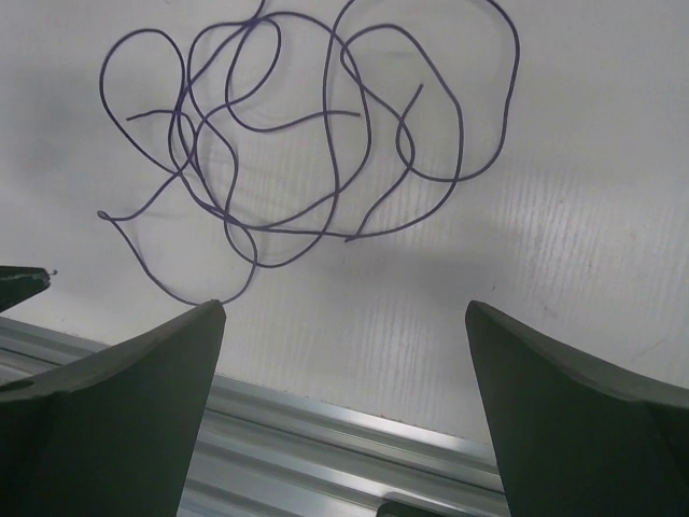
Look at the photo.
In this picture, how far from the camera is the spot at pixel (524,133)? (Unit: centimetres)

22.4 centimetres.

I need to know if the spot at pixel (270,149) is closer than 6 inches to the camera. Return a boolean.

False

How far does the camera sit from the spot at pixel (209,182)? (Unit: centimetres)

27.0 centimetres.

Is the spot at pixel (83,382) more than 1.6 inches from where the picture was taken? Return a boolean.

True

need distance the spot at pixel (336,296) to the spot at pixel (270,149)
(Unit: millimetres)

99 millimetres.

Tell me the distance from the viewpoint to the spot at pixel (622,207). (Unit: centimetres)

21.7 centimetres.

